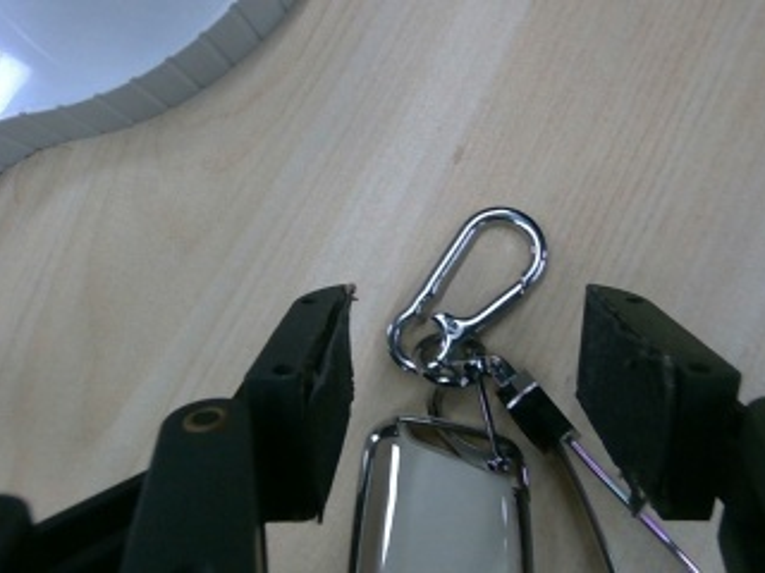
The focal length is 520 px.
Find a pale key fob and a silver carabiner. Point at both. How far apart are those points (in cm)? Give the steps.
Pale key fob: at (441, 507), depth ≈ 11.5 cm
Silver carabiner: at (457, 328), depth ≈ 12.3 cm
Gap in the image plane ≈ 4.0 cm
Depth gap = 12.3 - 11.5 = 0.8 cm
Distance = √(gap in the image plane² + depth gap²) = √(4.0² + 0.8²) = 4.1 cm
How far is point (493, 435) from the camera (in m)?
0.116
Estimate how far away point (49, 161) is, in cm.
14.3
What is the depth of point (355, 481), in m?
0.127
